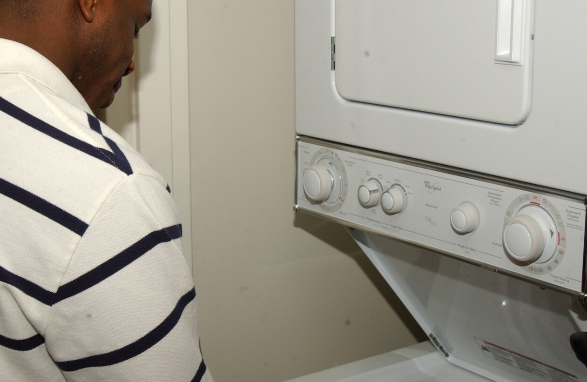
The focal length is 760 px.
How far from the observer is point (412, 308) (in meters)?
1.69

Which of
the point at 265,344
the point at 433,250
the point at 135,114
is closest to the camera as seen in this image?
the point at 433,250

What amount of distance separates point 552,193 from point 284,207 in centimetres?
86

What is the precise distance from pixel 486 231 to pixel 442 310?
51cm

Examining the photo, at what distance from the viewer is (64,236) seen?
75 cm

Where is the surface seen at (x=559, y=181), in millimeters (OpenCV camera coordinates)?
(353, -13, 1004)

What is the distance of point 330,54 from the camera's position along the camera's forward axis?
138 cm

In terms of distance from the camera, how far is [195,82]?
63.8 inches

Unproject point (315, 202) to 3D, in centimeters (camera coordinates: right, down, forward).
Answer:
(4, 2, 148)

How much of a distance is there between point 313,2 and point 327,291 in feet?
2.56

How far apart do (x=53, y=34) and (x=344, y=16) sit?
1.95 ft

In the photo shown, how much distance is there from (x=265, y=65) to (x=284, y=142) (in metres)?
0.18

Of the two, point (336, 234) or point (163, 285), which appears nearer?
point (163, 285)

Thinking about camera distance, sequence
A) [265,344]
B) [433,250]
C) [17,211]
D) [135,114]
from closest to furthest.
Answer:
[17,211], [433,250], [135,114], [265,344]

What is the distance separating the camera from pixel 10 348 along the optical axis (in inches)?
31.1

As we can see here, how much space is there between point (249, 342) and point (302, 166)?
51 centimetres

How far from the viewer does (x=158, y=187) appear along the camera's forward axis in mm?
830

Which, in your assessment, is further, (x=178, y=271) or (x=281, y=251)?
(x=281, y=251)

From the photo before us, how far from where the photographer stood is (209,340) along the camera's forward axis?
1.73m

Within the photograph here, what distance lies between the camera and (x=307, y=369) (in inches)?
74.9

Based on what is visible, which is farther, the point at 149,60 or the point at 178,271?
the point at 149,60

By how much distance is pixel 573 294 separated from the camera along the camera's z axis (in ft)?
3.36

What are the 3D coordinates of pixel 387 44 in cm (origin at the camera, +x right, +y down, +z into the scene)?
(15, -24, 124)
